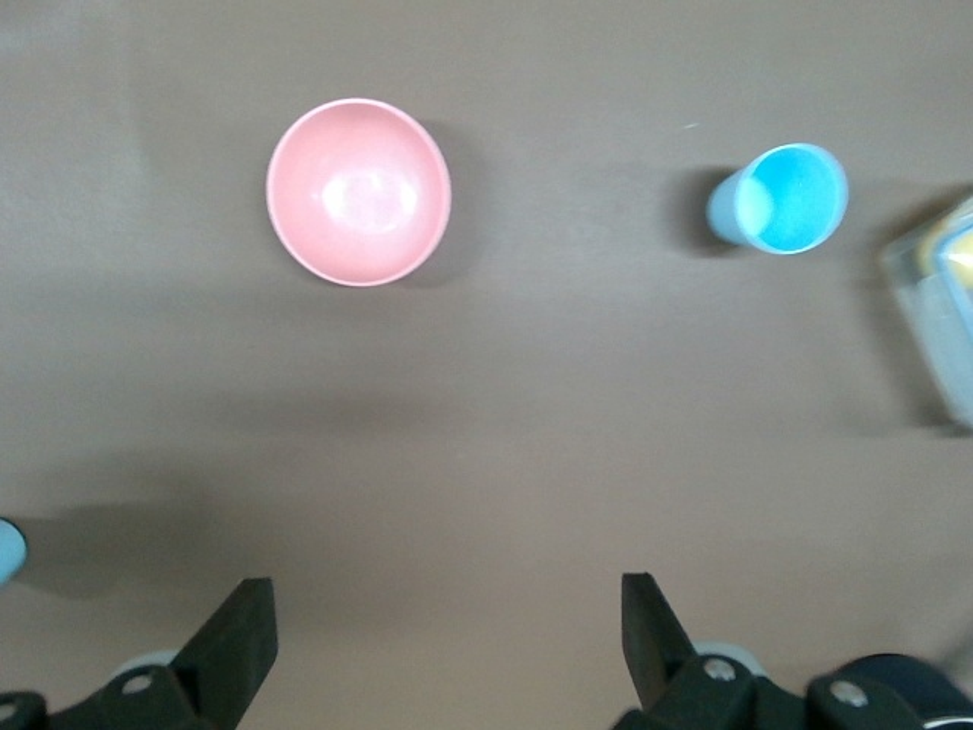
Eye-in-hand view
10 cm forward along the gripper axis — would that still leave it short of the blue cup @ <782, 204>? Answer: Yes.
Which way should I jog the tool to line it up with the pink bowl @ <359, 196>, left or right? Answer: left
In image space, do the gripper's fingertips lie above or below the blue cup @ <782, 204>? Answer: Below.
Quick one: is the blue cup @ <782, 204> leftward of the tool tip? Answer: No.
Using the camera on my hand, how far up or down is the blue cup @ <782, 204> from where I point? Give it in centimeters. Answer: up 15.4
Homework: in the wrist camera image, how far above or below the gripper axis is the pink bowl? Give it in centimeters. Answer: up 15.9
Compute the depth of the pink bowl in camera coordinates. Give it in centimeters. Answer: 46.7
